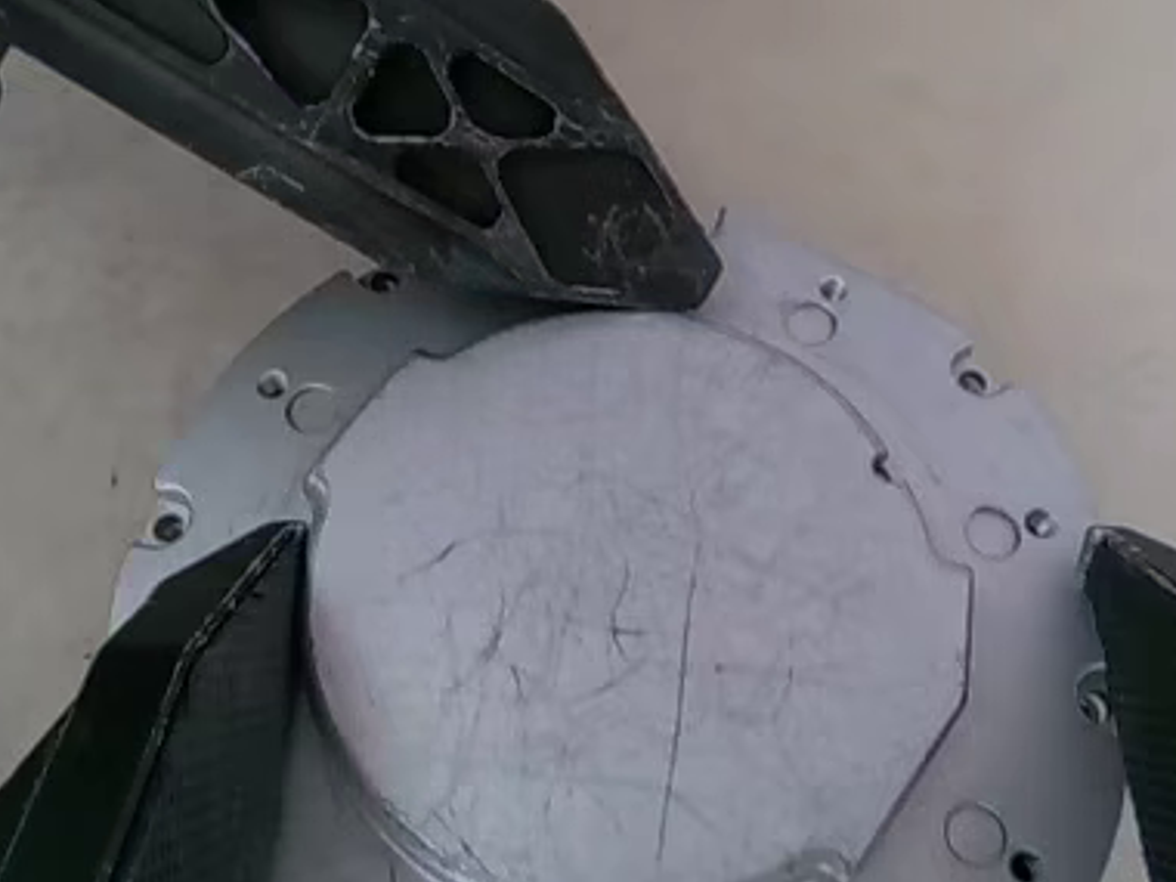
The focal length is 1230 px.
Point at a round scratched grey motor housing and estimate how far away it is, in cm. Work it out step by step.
Location: (707, 793)
Opposite edges: (296, 751), (1091, 632)
Size in pixels = √((1091 − 296)² + (751 − 632)²) = 804 px
Real size ≈ 6.5 cm
Distance from the camera = focal length × real size / size in pixels = 1230 × 6.5 / 804 = 9.9 cm
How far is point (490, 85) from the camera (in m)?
0.103
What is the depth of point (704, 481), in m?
0.102
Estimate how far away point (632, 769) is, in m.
0.092
